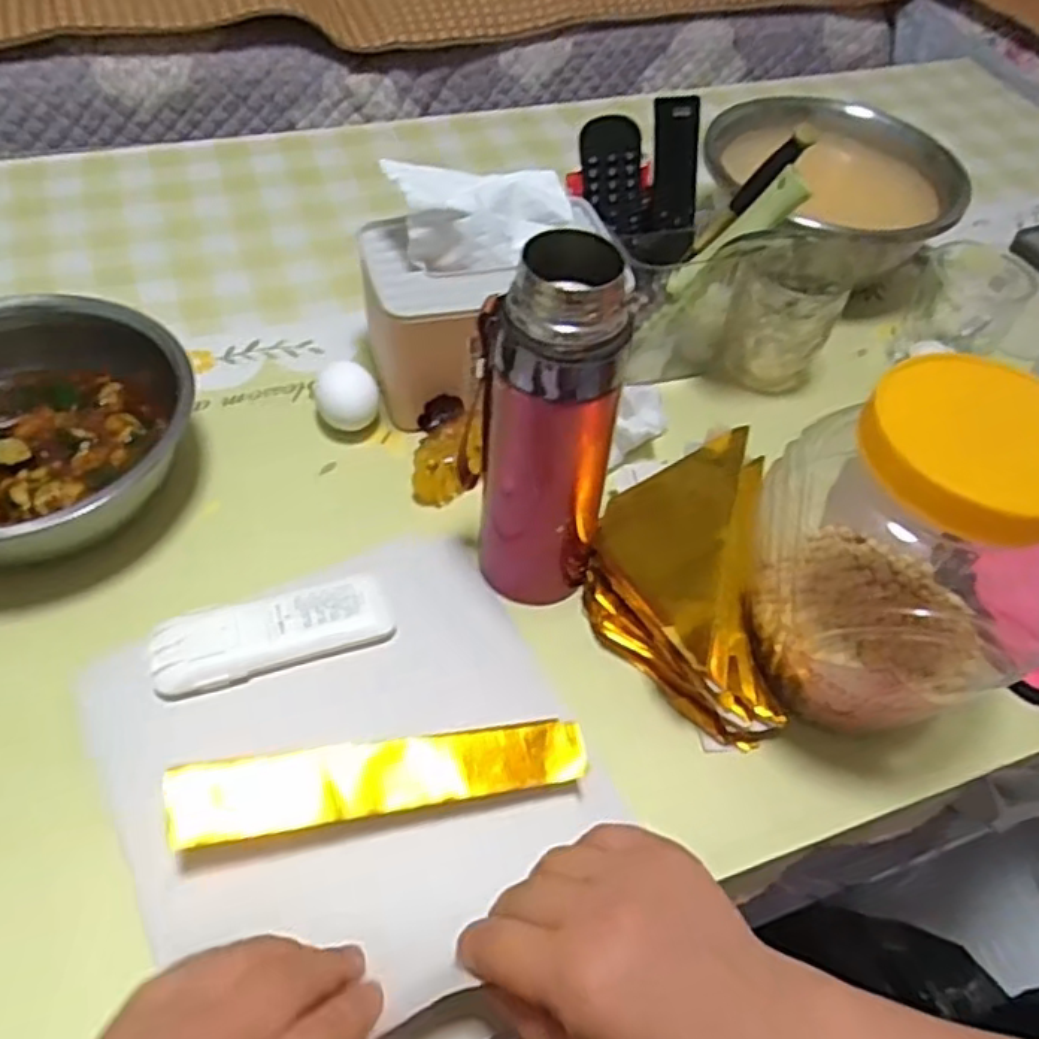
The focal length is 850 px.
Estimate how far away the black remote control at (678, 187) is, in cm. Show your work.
Edges: (684, 96), (678, 259)
True size parallel to the image plane ≈ 11.9 cm
Size in the image = √((684 - 678)² + (259 - 96)²) = 163 px
Depth = focal length × true size / size in the image = 850 × 11.9 / 163 = 62.1 cm
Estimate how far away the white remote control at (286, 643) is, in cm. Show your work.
Edges: (149, 668), (390, 607)
True size parallel to the image plane ≈ 13.5 cm
Size in the image = √((390 - 149)² + (668 - 607)²) = 249 px
Depth = focal length × true size / size in the image = 850 × 13.5 / 249 = 46.1 cm
